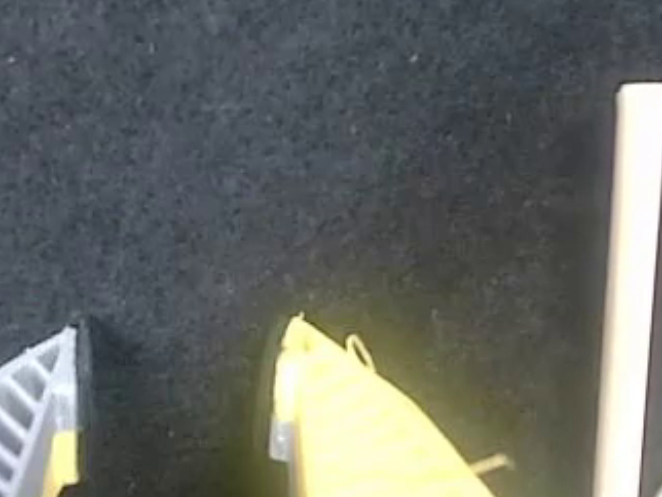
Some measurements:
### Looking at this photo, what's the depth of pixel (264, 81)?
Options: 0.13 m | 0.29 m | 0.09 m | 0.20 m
0.13 m

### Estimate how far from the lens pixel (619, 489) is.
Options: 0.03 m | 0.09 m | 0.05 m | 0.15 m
0.15 m

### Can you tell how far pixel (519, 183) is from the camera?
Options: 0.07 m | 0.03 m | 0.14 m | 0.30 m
0.14 m

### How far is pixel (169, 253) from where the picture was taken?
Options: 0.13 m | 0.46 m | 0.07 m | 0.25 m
0.13 m

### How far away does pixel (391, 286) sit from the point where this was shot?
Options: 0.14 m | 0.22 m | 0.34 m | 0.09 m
0.14 m

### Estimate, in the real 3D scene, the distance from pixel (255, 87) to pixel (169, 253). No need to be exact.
0.03 m

